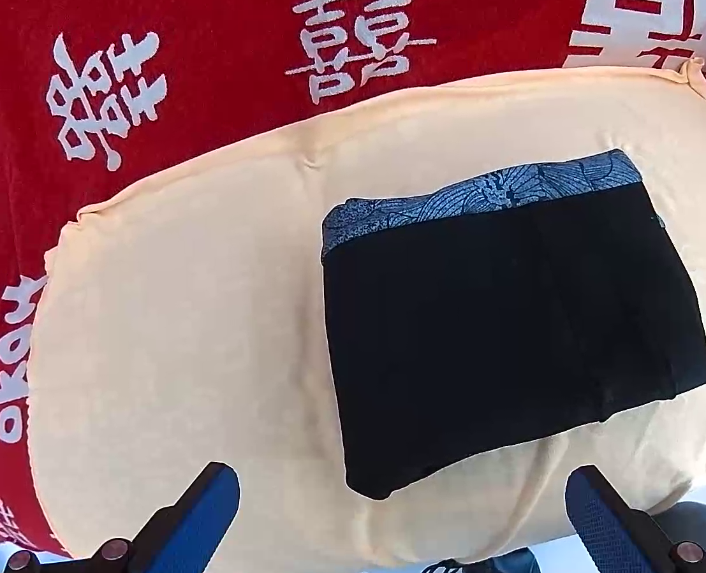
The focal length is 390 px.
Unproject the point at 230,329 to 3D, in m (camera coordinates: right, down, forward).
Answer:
(-0.132, 0.042, 0.404)

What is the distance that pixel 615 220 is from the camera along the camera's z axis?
0.246m

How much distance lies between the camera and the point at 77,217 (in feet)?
1.689

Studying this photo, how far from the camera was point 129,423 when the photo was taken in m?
0.386

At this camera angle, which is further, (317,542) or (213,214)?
(213,214)

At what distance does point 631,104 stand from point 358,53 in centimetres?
35.4

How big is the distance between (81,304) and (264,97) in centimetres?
37.7

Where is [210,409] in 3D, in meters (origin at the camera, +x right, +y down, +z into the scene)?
(-0.150, 0.121, 0.373)

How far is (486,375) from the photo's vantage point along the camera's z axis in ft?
0.787

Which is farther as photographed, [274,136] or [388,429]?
[274,136]

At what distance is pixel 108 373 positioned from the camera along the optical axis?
1.369ft

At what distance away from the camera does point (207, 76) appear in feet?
1.361

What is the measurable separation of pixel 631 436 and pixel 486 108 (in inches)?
15.71

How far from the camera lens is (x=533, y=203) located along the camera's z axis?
0.905 feet

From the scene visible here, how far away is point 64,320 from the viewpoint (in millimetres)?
471

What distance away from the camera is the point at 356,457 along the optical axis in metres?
0.256

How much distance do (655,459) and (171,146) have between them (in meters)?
0.672

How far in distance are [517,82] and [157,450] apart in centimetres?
61.4

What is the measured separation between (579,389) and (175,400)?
15.22 inches

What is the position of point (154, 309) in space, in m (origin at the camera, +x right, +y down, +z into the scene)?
(-0.244, 0.019, 0.437)
